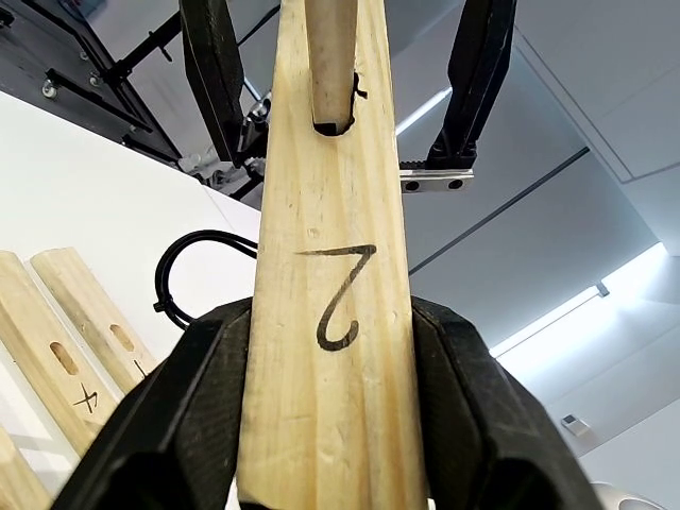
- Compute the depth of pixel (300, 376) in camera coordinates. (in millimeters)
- 74 mm.
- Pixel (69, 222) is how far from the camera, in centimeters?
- The camera is 37.8 cm from pixel (69, 222).
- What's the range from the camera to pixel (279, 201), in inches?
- About 3.6 in from the camera.
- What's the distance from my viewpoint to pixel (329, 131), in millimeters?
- Maybe 99 mm.
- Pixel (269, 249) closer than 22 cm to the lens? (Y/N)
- Y.
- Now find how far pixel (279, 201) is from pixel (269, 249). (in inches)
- ~0.6 in
